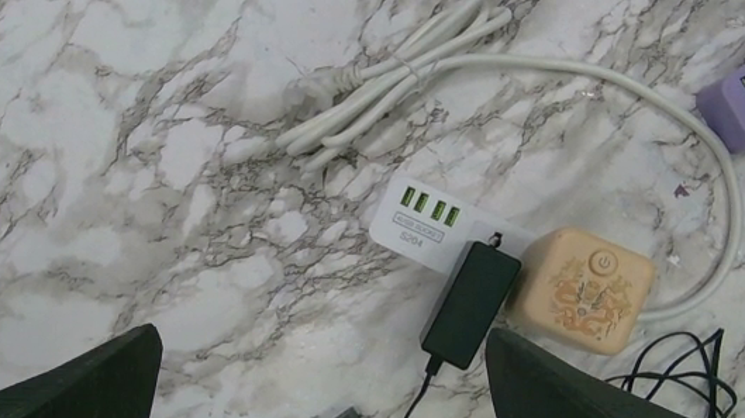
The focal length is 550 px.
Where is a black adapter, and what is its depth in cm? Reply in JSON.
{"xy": [475, 293], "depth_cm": 31.3}
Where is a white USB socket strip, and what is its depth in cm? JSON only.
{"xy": [421, 223], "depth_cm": 36.1}
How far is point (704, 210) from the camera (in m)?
0.364
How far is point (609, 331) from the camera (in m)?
0.287
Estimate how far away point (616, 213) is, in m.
0.372
